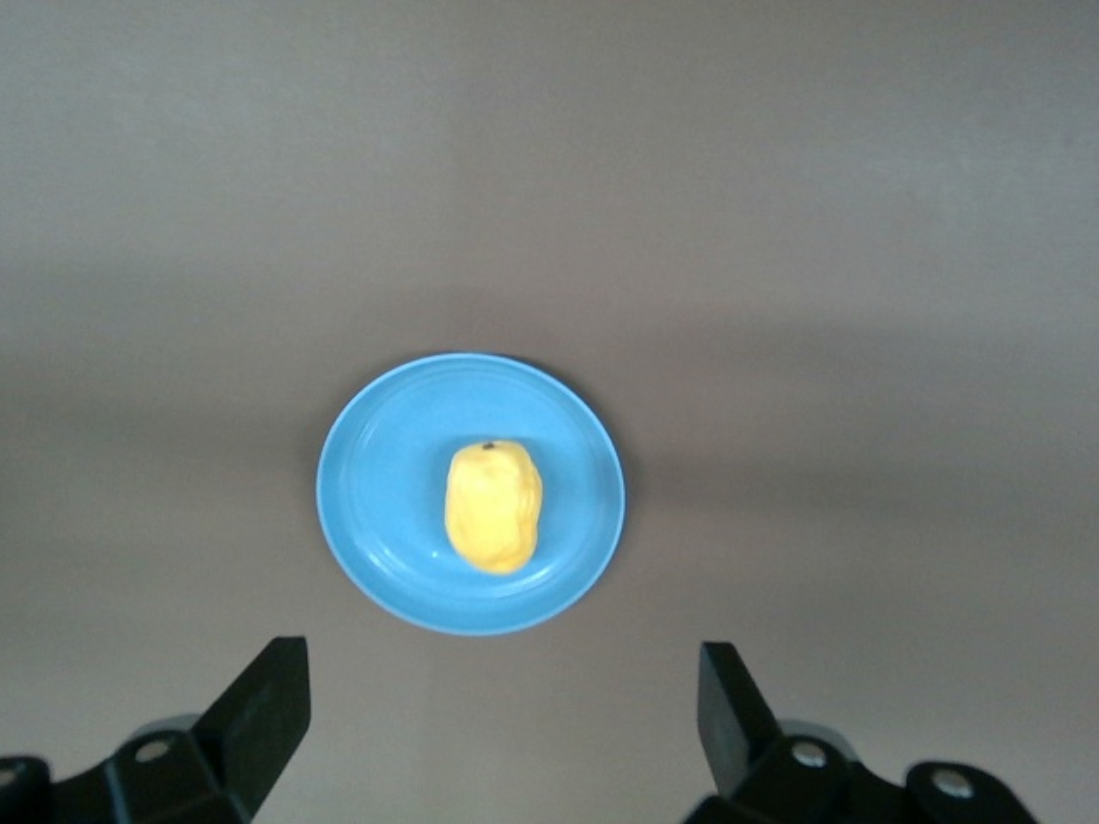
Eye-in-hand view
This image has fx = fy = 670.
Tell me how wide the plate at (395, 438) is. (in cm) Round it. Answer in JSON. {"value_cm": 20}
The plate at (395, 438) — depth (cm)? Round it. Answer in JSON. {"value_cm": 43}
